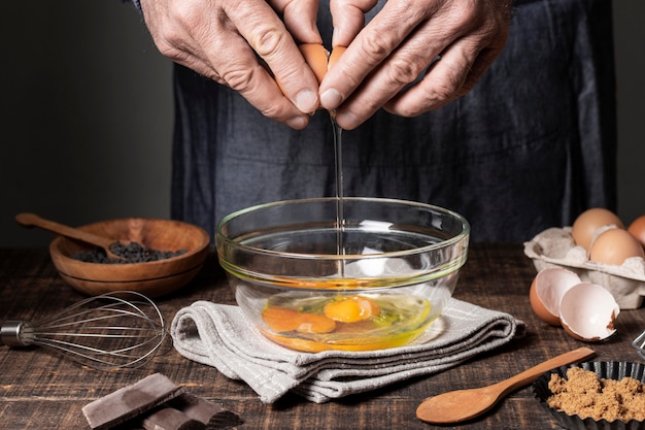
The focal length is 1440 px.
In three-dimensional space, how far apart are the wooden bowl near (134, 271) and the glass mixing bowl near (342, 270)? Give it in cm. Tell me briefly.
~22.2 centimetres
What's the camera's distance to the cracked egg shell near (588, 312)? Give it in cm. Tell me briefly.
The camera is 111.2 centimetres from the cracked egg shell near (588, 312).
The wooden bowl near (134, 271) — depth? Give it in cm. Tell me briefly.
The wooden bowl near (134, 271) sits about 117.2 centimetres away.
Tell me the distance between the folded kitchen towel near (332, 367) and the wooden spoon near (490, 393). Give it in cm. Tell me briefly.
They're about 11.2 centimetres apart.
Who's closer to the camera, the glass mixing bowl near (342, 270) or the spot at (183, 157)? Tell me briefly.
the glass mixing bowl near (342, 270)
